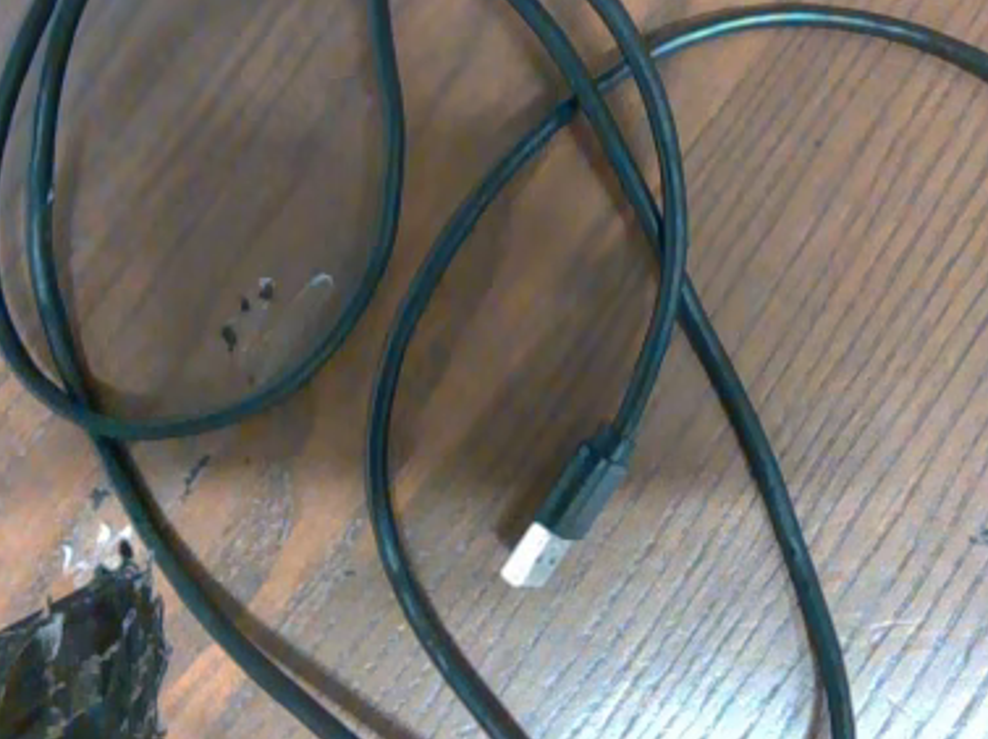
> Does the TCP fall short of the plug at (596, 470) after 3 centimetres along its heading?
Yes
